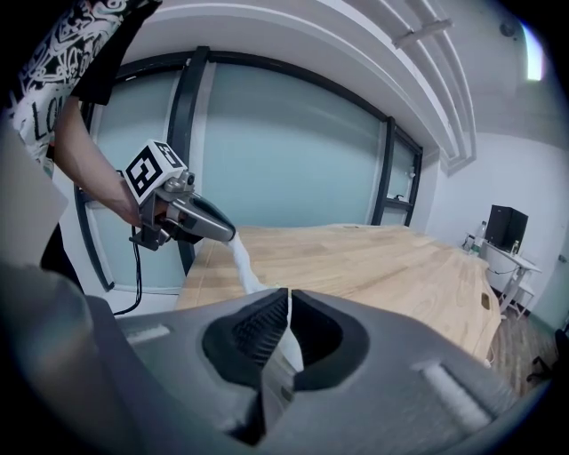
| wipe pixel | <241, 263> |
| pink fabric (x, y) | No pink fabric in view. |
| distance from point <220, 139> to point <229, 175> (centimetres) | 23.4 |
